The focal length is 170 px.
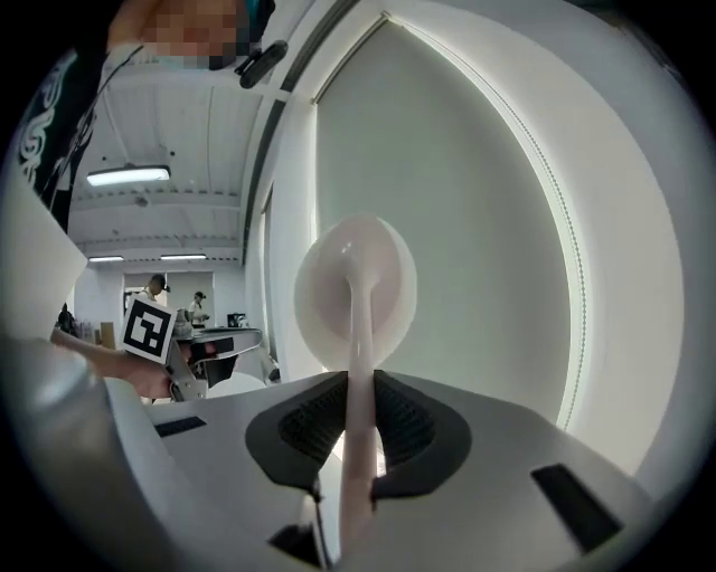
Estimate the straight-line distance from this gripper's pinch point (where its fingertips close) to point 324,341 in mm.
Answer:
30

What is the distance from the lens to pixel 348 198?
1.937 ft

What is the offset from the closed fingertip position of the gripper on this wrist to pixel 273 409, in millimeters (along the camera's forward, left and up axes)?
(-50, 29, 2)

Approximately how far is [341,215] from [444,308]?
51.0 centimetres

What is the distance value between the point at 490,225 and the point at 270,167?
2.43 meters

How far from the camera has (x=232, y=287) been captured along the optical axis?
4864mm

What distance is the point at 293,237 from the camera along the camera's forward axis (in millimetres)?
804

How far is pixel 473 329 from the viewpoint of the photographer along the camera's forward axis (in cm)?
27.1

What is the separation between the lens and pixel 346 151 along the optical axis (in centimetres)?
60.7

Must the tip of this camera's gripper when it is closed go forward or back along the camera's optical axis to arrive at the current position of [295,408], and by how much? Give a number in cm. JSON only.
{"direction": "back", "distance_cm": 4.7}

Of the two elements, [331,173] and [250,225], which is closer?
[331,173]

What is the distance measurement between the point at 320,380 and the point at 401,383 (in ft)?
0.15

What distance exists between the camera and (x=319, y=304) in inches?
5.03

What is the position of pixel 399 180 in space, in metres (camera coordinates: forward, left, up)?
(0.396, -0.106, 0.281)

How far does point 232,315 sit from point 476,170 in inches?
253.27

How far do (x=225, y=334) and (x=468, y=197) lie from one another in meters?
0.46

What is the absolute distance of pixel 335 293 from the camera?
127 millimetres

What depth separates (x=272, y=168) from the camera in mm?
1664

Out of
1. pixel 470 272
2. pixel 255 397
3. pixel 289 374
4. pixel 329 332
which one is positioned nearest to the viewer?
pixel 255 397

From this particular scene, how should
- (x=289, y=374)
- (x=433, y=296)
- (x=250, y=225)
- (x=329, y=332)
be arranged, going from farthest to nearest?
(x=250, y=225) > (x=289, y=374) > (x=433, y=296) > (x=329, y=332)

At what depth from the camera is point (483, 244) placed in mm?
255

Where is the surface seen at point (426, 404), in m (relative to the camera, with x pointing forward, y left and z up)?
(0.062, -0.029, -0.052)

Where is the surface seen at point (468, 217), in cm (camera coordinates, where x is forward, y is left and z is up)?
(27.4, -20.5, 13.1)

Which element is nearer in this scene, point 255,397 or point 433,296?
point 255,397

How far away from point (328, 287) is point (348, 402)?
8.2cm

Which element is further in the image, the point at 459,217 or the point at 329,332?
the point at 459,217

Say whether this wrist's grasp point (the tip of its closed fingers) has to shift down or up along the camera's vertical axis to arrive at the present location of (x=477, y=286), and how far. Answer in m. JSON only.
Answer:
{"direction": "up", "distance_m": 0.053}
